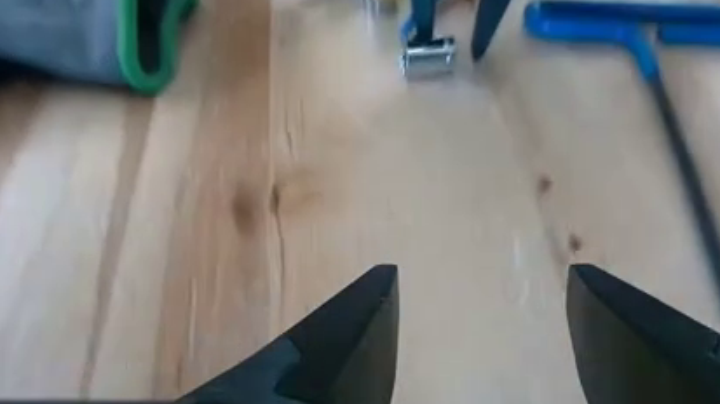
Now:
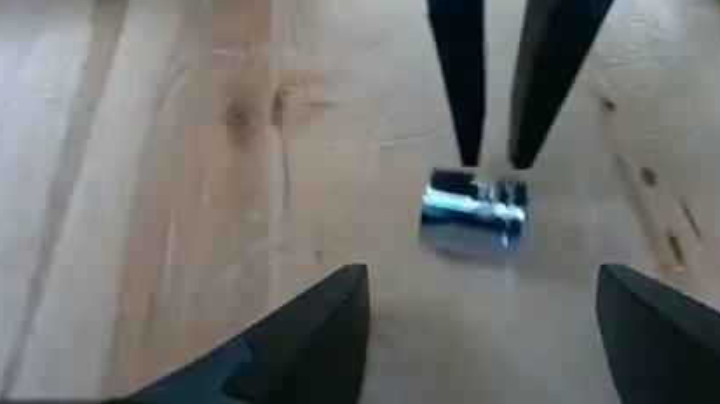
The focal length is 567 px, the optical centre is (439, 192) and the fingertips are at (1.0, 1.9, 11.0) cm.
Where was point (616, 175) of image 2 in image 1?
[547, 245]
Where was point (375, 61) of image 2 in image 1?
[356, 154]
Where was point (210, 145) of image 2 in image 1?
[221, 231]
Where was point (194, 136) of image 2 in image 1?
[209, 223]
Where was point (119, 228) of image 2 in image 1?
[154, 304]
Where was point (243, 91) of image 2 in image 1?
[247, 184]
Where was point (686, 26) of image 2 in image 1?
[615, 110]
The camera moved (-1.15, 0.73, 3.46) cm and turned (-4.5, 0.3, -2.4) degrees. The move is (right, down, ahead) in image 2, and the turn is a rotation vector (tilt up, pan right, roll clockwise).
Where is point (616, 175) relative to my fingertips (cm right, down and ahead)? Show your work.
In image 1: (547, 245)
Lens distortion: small
Corrected for the turn = (547, 245) rotated by (4.5, -0.3, 2.4) degrees = (542, 205)
Parallax in x = 542 - 616 = -74 px
Pixels from centre = 542 - 439 = 103 px
Depth = (focal length * move right - pixels from centre * move ahead) / parallax = (567 * (-1.15) - 103 * 3.46) / (-74) = (-652.05 - 356.38) / (-74) = -1008.43 / (-74) = 13.6 cm
Right of the camera = (x - centre x) * depth / focal length = (616 - 439) * 13.6 / 567 = 4.2 cm
Down from the camera = (y - centre y) * depth / focal length = (175 - 192) * 13.6 / 567 = -0.4 cm
Offset = (right, down, depth) - fingertips = (4.2, -0.4, 13.6) - (1.0, 1.9, 11.0) = (3.2, -2.3, 2.6) cm
Would closing now pinch that exact spot? no
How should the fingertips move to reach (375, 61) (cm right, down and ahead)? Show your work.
In image 1: (356, 154)
Lens distortion: small
Corrected for the turn = (356, 154) rotated by (4.5, -0.3, 2.4) degrees = (355, 105)
Parallax in y = 105 - 61 = 44 px
Pixels from centre = 105 - 192 = -87 px
Depth = (focal length * move down - pixels from centre * move ahead) / parallax = (567 * 0.73 - (-87) * 3.46) / 44 = (413.91 - (-301.02)) / 44 = 714.93 / 44 = 16.2 cm
Right of the camera = (x - centre x) * depth / focal length = (375 - 439) * 16.2 / 567 = -1.8 cm
Down from the camera = (y - centre y) * depth / focal length = (61 - 192) * 16.2 / 567 = -3.7 cm
Offset = (right, down, depth) - fingertips = (-1.8, -3.7, 16.2) - (1.0, 1.9, 11.0) = (-2.8, -5.6, 5.2) cm
Would closing now pinch that exact spot? no
